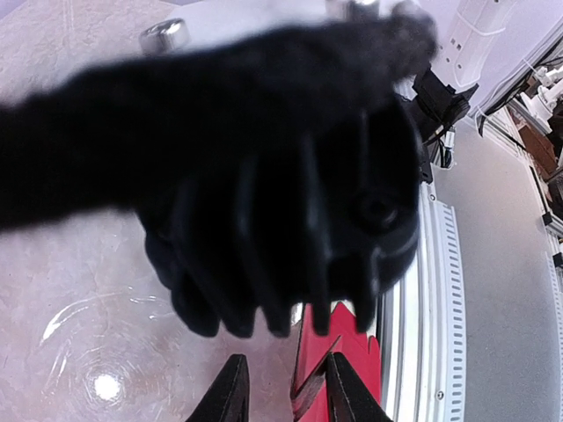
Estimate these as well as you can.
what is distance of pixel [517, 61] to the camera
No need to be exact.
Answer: Pixel [517, 61] sits about 0.49 meters away.
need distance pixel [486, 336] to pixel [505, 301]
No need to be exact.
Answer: Straight line: 0.09 meters.
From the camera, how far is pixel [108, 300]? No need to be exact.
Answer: I'd estimate 0.23 meters.
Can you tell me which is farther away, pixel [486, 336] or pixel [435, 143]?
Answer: The more distant is pixel [435, 143].
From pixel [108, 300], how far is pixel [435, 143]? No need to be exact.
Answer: Roughly 0.52 meters in a straight line.
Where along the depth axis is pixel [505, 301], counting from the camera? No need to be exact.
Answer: 0.39 meters.
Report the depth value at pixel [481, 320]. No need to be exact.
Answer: Approximately 0.36 meters.
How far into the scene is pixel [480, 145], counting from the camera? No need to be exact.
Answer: Pixel [480, 145] sits about 0.59 meters away.
